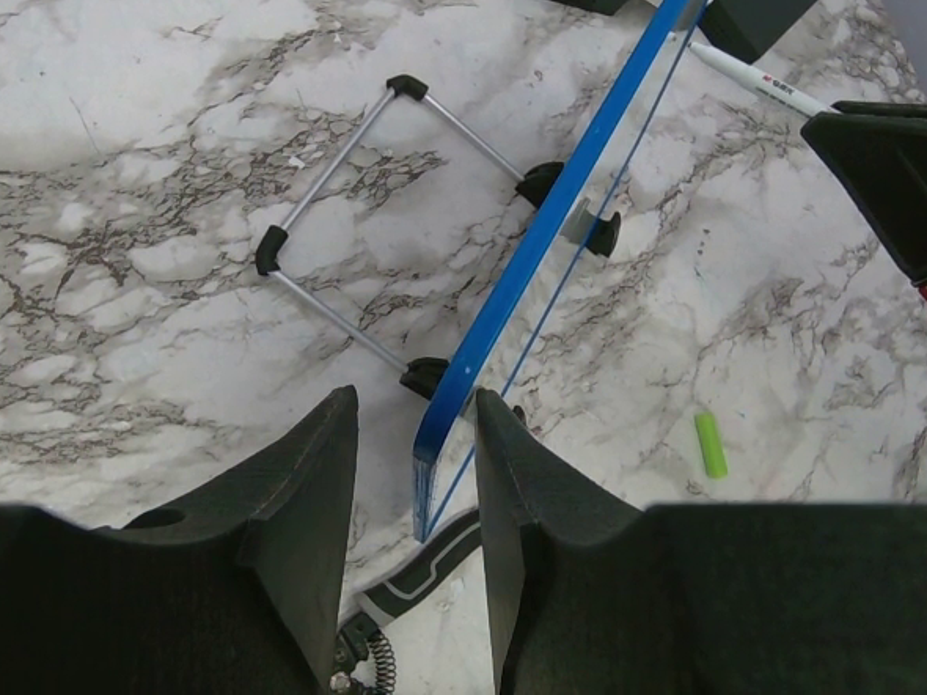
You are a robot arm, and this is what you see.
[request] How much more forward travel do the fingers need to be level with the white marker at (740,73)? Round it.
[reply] The remaining forward travel before the fingers are even with the white marker at (740,73) is 19 centimeters.
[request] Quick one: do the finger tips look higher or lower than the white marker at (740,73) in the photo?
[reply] The finger tips are lower in the photo.
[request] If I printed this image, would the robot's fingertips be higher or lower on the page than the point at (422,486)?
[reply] The robot's fingertips are higher in the image.
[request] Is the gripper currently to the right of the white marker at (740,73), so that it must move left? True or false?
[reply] false
